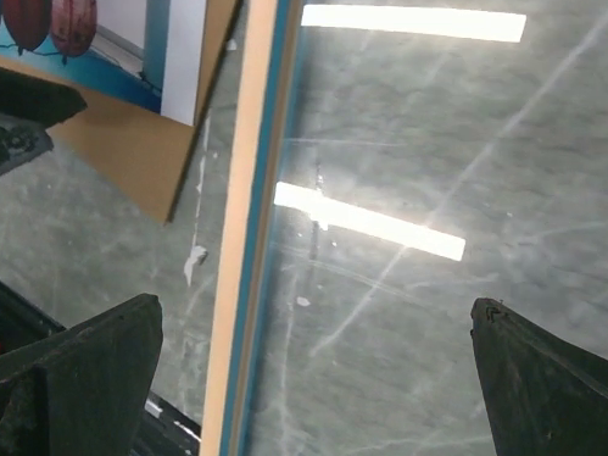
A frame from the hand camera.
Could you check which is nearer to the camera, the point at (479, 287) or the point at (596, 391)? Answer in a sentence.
Looking at the point at (479, 287) and the point at (596, 391), what sits nearer the lens is the point at (596, 391).
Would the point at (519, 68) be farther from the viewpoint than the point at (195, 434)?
nope
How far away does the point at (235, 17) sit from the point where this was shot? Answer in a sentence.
The point at (235, 17) appears at a camera distance of 28 cm.
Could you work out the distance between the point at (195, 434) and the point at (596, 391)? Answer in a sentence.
The 3D distance between the point at (195, 434) and the point at (596, 391) comes to 35 cm.
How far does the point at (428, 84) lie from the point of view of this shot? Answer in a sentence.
The camera sees the point at (428, 84) at a depth of 23 cm.
